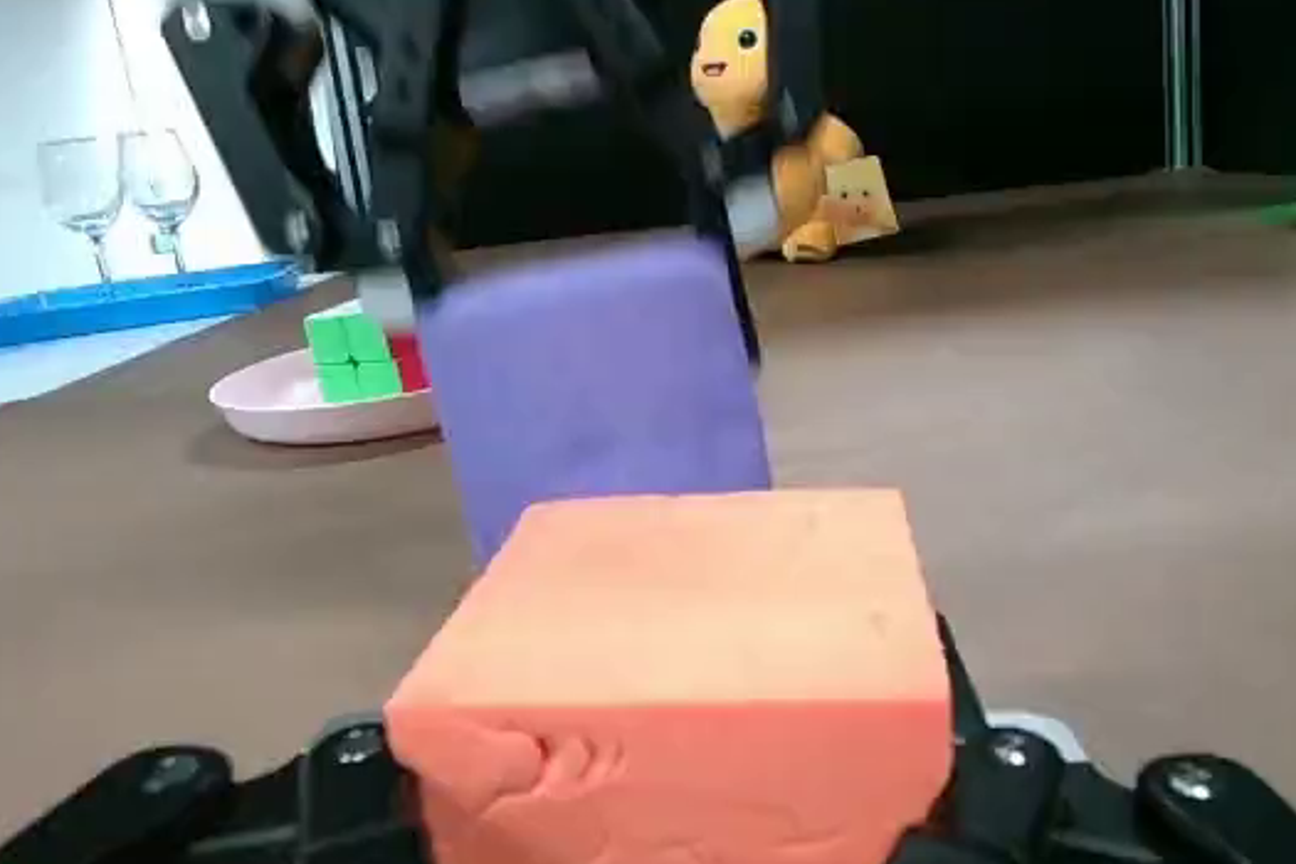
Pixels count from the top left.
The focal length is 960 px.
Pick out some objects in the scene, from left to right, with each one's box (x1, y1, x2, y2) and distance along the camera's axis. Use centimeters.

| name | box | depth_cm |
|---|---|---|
| wine glass | [37, 136, 123, 284] | 108.7 |
| wine glass | [121, 128, 200, 274] | 112.1 |
| pink plate | [210, 351, 437, 444] | 49.2 |
| green and red cube | [304, 301, 430, 405] | 47.1 |

